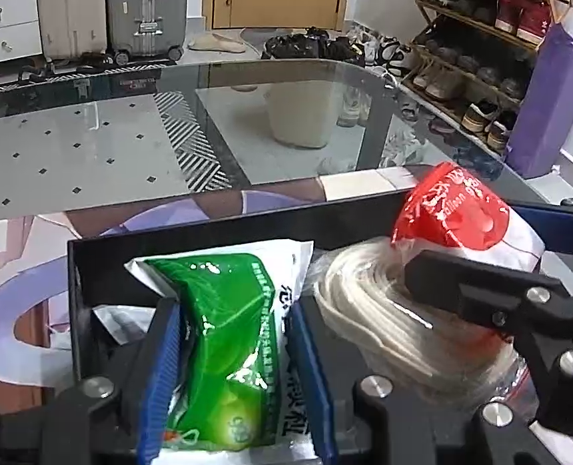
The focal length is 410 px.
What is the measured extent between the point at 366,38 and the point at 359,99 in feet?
5.218

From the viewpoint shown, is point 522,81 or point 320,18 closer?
point 522,81

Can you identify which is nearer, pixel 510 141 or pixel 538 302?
pixel 538 302

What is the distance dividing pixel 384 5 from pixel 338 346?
250.4 centimetres

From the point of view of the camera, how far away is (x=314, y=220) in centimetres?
16.9

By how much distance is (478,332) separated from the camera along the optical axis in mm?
126

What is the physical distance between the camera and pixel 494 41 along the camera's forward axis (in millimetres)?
1422

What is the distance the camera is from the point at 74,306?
116mm

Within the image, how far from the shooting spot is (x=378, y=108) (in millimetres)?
538

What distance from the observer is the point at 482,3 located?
4.296 ft

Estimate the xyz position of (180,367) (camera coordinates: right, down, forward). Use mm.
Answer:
(-29, 38, 107)

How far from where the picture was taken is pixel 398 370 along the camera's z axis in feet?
0.411

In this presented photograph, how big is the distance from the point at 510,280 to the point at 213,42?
2026 millimetres

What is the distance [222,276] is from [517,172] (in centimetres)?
149.6

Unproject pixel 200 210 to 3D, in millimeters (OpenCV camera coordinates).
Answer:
(-57, -14, 269)

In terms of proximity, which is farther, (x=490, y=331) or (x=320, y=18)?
(x=320, y=18)

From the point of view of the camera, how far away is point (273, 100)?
1.794 feet
